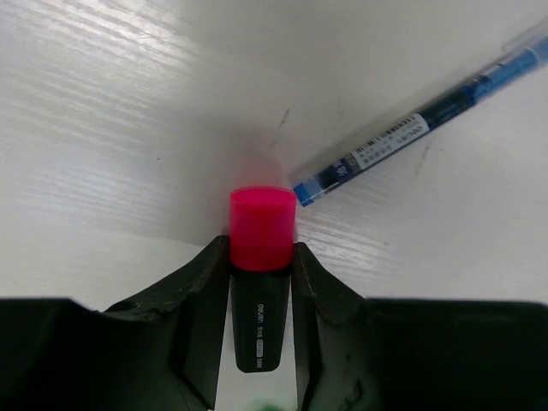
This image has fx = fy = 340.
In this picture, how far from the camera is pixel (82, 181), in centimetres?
About 12.8 centimetres.
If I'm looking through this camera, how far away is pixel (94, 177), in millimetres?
128 millimetres, roughly.
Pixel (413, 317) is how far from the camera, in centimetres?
About 3.3 centimetres from the camera.
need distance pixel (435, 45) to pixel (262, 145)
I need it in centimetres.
Roughly 7.4 centimetres in a straight line.
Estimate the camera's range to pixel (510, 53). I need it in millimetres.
Approximately 128 millimetres.
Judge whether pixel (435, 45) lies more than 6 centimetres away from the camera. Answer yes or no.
yes
